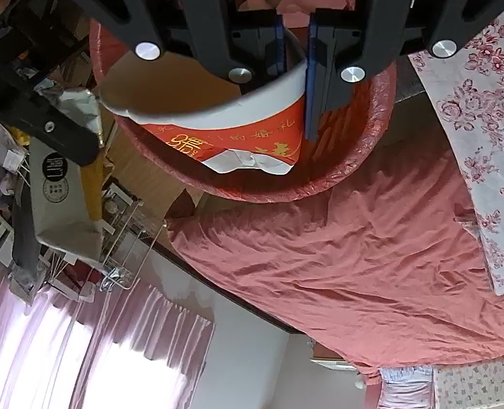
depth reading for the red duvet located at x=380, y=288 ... 92.0 centimeters
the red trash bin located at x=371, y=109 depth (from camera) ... 19.8 centimeters
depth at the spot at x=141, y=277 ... 228.1 centimeters
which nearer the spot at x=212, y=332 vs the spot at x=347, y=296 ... The spot at x=347, y=296
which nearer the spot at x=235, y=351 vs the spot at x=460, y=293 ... The spot at x=460, y=293
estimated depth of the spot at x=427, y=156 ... 52.1 centimeters
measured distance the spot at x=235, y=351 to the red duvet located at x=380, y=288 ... 217.9 centimeters
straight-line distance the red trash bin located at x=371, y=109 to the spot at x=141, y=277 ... 240.6 centimeters
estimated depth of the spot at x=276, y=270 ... 99.1 centimeters
